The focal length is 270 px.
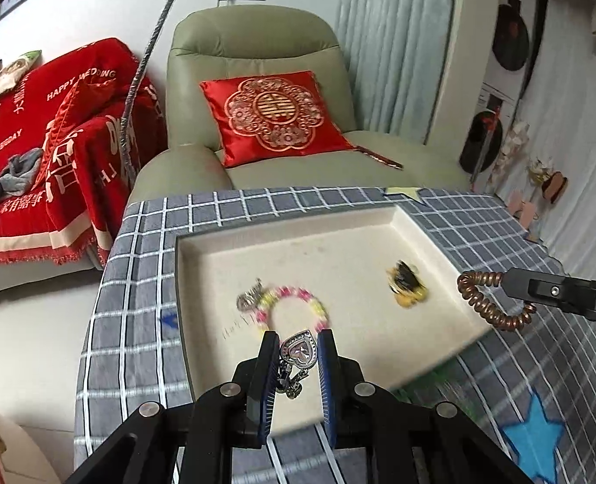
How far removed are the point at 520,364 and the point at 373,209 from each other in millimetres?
278

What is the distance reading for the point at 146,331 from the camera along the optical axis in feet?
0.703

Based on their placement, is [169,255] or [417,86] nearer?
[169,255]

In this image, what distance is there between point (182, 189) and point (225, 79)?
585 millimetres

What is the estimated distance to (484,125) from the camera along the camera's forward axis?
1148 millimetres

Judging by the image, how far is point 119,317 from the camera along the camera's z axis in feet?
0.717

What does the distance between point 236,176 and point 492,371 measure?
0.682 meters

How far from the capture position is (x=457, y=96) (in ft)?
2.884

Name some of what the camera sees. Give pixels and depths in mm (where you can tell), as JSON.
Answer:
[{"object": "beaded bracelet", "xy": [294, 309]}, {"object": "heart pendant", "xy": [297, 351], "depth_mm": 124}, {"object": "tray", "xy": [422, 233], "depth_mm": 319}]

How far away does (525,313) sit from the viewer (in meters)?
0.119

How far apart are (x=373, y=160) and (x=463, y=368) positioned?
26.26 inches

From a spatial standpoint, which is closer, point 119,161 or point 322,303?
point 322,303

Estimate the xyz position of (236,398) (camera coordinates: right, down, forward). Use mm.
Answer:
(-19, 48, 71)

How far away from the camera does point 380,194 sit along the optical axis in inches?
17.57

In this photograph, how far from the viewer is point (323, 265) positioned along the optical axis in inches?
11.60

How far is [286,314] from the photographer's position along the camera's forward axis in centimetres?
24.1

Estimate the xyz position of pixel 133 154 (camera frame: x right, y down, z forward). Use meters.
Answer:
(-0.641, -0.359, 0.872)

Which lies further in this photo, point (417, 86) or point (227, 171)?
point (417, 86)
